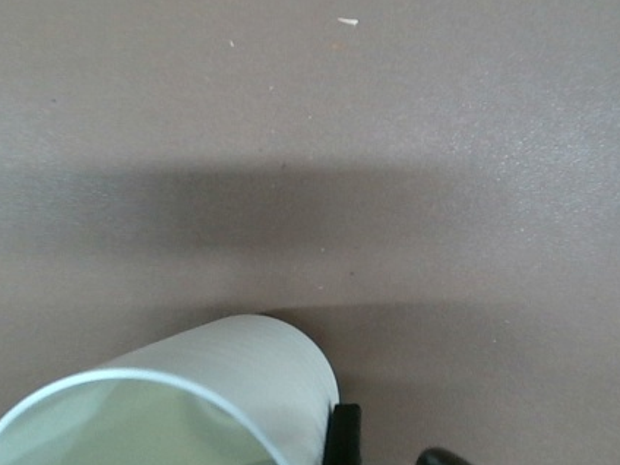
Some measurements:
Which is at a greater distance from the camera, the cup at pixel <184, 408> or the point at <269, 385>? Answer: The cup at pixel <184, 408>
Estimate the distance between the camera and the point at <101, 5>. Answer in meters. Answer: 0.195 metres
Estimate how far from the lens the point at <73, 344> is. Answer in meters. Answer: 0.207 metres
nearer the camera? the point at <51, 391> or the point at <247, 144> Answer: The point at <51, 391>
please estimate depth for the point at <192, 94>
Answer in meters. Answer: 0.193 metres
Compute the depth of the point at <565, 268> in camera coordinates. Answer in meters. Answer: 0.179 metres
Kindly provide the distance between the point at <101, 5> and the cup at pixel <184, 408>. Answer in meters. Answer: 0.138 metres
